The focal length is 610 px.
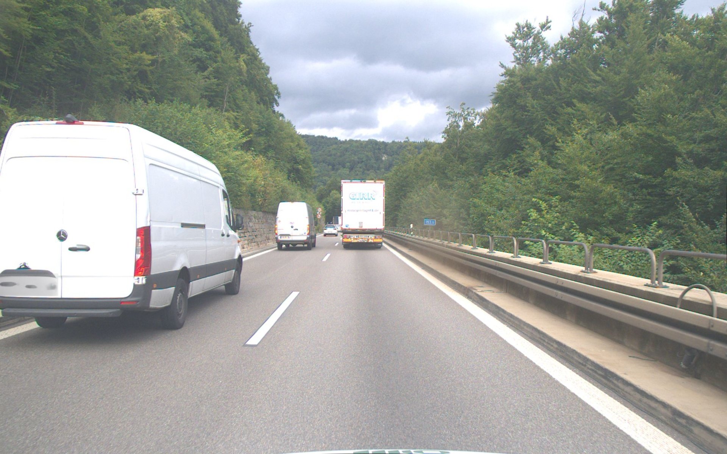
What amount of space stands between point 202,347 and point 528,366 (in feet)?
12.9

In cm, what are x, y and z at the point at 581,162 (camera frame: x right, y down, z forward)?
(913, -251, 2640)

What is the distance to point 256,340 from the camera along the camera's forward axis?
7943mm

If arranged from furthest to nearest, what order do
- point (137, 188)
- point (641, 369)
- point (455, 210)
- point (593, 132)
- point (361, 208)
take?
point (455, 210), point (361, 208), point (593, 132), point (137, 188), point (641, 369)

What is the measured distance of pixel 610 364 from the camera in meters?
6.16

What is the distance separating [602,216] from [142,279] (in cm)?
2048

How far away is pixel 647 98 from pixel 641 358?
2000 cm

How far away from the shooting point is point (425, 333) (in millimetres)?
8577

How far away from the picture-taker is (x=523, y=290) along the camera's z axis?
38.4 feet

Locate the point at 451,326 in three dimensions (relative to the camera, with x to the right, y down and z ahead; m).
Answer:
(1.23, 1.48, 9.18)

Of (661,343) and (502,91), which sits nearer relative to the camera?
(661,343)

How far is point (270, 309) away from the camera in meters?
10.8

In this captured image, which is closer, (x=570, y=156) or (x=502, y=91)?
(x=570, y=156)

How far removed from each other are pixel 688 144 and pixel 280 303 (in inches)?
690

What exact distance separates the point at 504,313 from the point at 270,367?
505 centimetres

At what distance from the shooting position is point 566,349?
7329mm

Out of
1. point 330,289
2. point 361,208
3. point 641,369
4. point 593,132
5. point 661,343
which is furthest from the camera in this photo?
point 361,208

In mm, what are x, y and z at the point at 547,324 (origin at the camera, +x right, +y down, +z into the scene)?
(2499, 1358, 8576)

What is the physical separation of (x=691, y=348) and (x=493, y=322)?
406 centimetres

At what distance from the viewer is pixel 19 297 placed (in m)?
5.98

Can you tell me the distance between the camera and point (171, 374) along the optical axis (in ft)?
20.2

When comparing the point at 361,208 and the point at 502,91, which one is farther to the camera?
the point at 502,91

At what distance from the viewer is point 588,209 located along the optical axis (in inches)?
934
